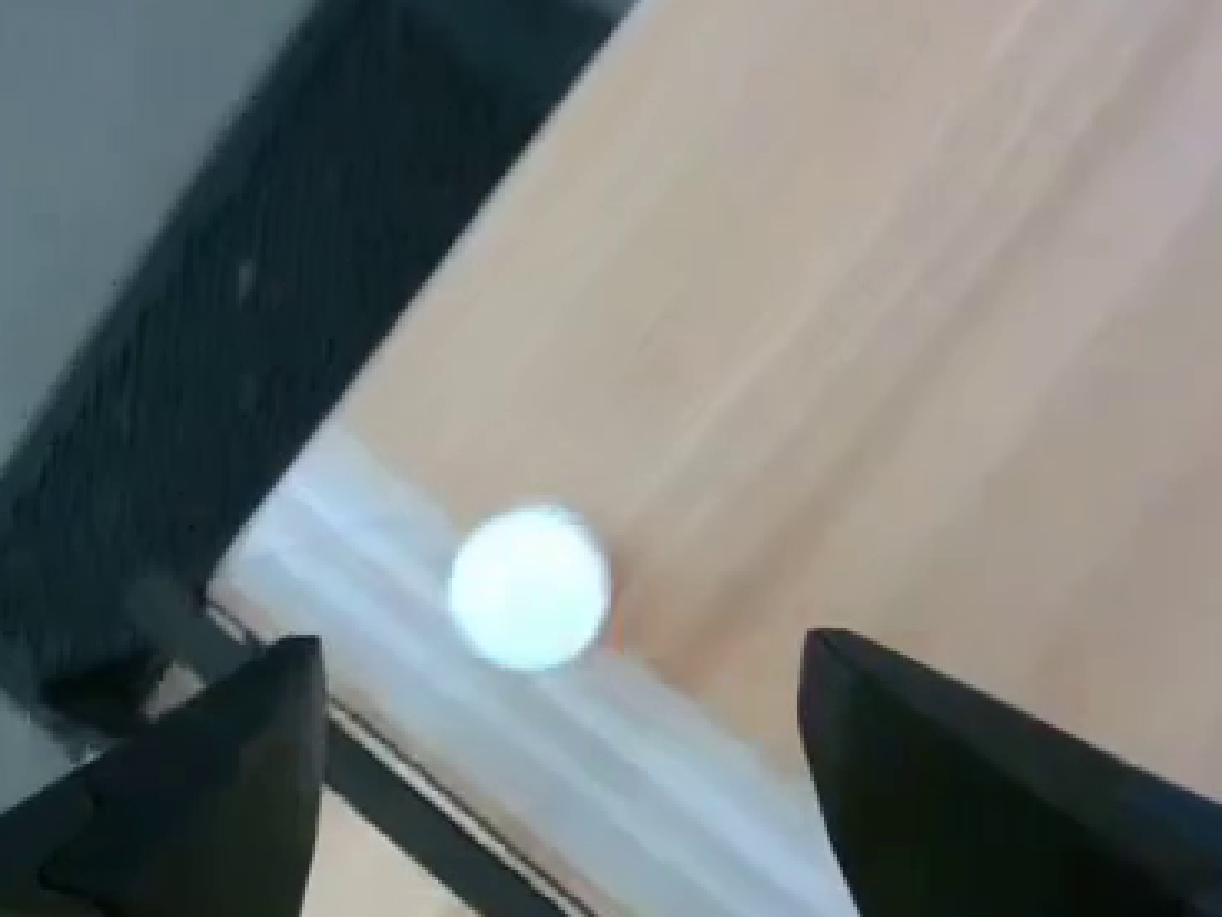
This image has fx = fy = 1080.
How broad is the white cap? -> 2.6 cm.
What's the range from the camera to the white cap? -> 17.8 cm.
